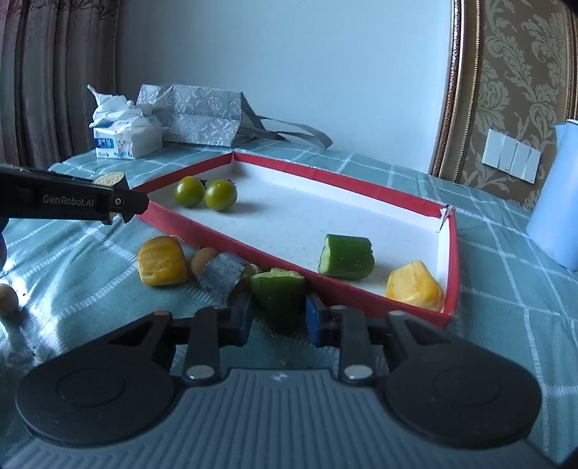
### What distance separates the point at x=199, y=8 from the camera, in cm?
65.7

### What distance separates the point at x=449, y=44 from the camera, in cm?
40.6

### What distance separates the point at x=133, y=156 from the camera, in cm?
44.6

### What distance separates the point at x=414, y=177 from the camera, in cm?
48.7

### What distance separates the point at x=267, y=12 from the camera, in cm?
60.6

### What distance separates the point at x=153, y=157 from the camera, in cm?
46.5

